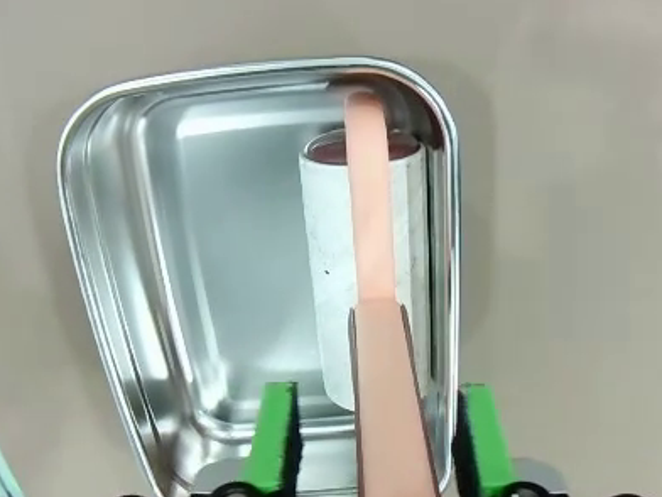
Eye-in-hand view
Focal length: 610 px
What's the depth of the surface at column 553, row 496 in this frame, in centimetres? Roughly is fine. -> 10 cm
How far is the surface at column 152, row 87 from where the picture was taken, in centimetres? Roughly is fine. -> 18 cm
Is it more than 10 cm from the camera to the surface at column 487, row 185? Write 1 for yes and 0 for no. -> 1
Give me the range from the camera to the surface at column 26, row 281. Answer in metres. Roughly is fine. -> 0.26 m
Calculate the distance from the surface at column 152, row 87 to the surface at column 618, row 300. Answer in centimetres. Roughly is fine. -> 22 cm
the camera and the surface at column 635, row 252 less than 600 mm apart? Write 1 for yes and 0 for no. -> 1
